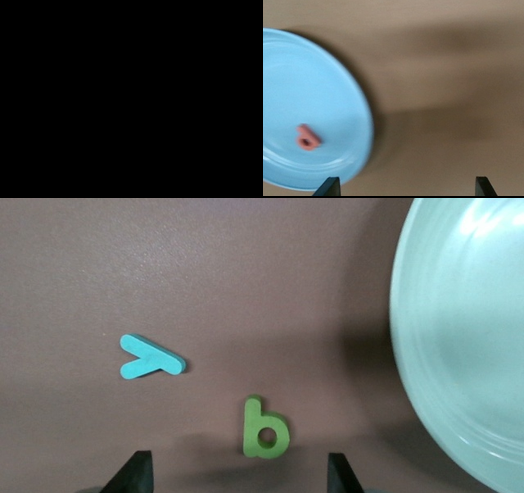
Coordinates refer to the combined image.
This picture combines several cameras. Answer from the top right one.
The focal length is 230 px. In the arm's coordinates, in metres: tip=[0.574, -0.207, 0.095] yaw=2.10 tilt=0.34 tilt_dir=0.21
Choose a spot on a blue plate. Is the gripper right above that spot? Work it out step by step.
Blue plate: at (267, 81)
Spot straight below the gripper: (423, 114)
Offset right in the picture ≈ -0.174 m
Offset up in the picture ≈ 0.038 m
Picture right, in the arm's axes = (cos(yaw), sin(yaw)) = (cos(2.10), sin(2.10)) = (-0.505, 0.863)
Picture up, in the arm's axes = (-sin(yaw), cos(yaw)) = (-0.863, -0.505)
Move = offset right × picture right + offset up × picture up = -0.174 × (-0.505, 0.863) + 0.038 × (-0.863, -0.505) = (0.055, -0.169) m
Goal = tip + move = (0.574, -0.207) + (0.055, -0.169) = (0.629, -0.376) m
Length of the move = √(0.055² + (-0.169)²) = 0.178 m
Lined up (within 0.02 m)? 0.178 ≥ 0.02, so no
